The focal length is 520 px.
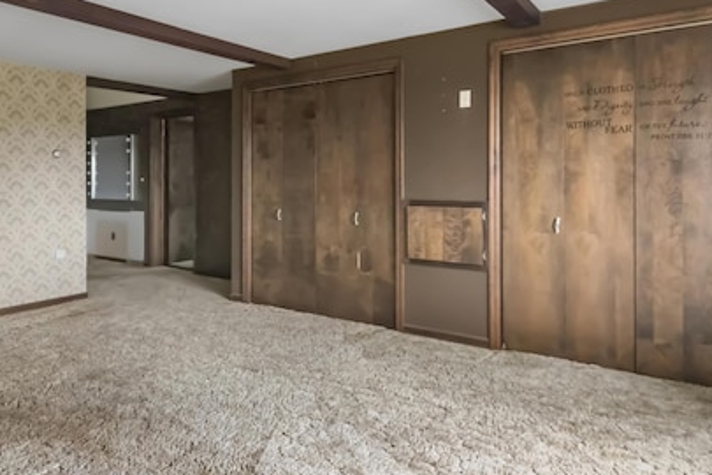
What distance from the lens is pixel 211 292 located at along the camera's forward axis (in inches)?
217

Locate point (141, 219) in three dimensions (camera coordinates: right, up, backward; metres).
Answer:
(-3.00, 0.26, -7.02)

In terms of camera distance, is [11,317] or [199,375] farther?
[11,317]

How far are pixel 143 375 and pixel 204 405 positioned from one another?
2.03ft

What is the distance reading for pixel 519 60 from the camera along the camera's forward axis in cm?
368

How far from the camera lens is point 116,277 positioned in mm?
6187

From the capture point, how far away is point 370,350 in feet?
12.4

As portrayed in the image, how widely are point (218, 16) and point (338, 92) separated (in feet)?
4.56

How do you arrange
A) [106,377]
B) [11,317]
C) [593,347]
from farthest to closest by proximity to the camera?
[11,317] > [593,347] > [106,377]

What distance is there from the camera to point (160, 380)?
10.0ft

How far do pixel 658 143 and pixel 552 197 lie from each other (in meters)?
0.67

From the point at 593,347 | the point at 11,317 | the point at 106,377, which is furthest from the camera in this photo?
the point at 11,317

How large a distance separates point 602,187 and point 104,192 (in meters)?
6.59

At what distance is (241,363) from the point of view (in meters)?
3.41

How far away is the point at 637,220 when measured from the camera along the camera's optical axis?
3429 millimetres

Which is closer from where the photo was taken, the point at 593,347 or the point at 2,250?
the point at 593,347

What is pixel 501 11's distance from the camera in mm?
3197

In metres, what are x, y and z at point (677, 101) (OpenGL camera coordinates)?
(1.87, 0.82, -3.25)

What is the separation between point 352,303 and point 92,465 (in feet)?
8.83

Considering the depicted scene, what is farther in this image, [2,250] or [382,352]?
[2,250]

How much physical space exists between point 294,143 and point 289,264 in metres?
1.14

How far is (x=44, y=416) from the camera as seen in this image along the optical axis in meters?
2.54

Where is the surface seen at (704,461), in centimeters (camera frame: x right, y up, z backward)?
(143, -92, -247)
